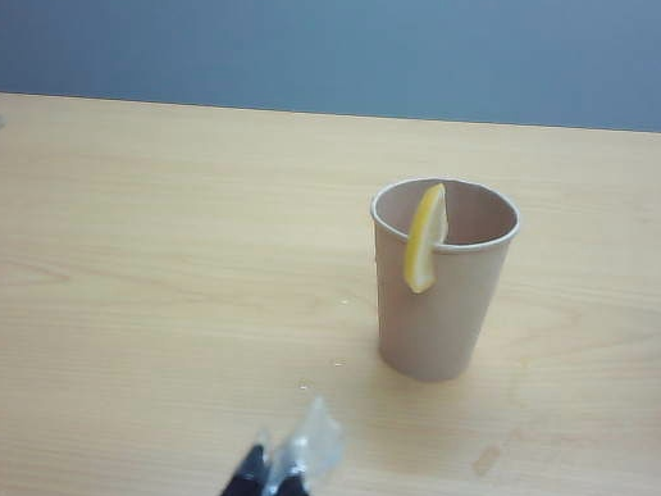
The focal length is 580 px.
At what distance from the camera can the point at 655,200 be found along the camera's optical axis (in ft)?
1.703

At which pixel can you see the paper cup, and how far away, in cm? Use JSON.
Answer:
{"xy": [442, 280], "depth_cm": 27.2}

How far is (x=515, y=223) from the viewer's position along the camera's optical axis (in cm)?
28.2

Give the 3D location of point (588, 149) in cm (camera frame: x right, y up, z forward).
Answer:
(27.4, 10.5, 62.1)

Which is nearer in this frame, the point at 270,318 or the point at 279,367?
the point at 279,367

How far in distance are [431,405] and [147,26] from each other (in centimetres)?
56.0

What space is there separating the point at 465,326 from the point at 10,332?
260 millimetres

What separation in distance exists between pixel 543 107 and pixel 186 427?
55.9 centimetres

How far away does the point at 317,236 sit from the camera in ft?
1.474

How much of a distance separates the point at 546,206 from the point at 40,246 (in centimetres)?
40.7

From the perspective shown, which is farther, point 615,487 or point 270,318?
point 270,318

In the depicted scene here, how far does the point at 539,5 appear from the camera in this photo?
2.016ft

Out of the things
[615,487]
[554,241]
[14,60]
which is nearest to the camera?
[615,487]

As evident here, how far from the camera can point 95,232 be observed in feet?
1.458

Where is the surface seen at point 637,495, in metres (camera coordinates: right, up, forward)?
(0.136, -0.110, 0.262)

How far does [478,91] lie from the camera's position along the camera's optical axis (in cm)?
66.9

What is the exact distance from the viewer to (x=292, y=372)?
32.1 cm

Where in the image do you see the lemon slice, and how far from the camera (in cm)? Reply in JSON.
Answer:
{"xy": [424, 239], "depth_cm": 24.0}

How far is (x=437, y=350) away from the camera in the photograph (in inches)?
11.95
